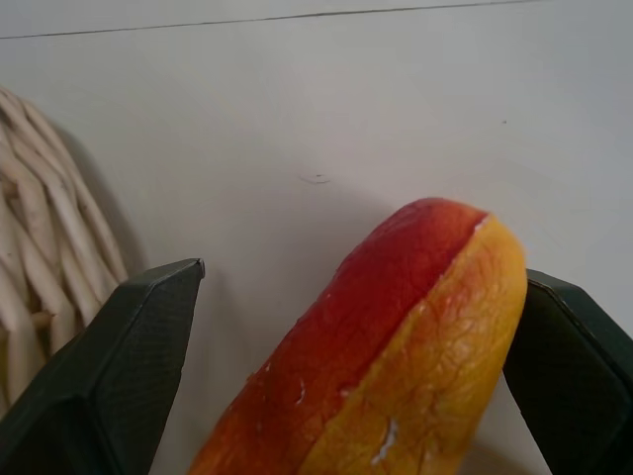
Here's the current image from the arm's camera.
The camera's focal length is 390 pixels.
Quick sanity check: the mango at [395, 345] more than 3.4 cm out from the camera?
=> Yes.
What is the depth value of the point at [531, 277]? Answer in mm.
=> 81 mm.
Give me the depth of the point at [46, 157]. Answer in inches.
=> 4.6 in.
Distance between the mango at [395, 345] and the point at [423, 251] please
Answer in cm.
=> 1.9 cm.
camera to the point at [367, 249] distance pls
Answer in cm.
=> 7.9 cm.
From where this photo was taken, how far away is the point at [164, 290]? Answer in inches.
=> 3.0 in.
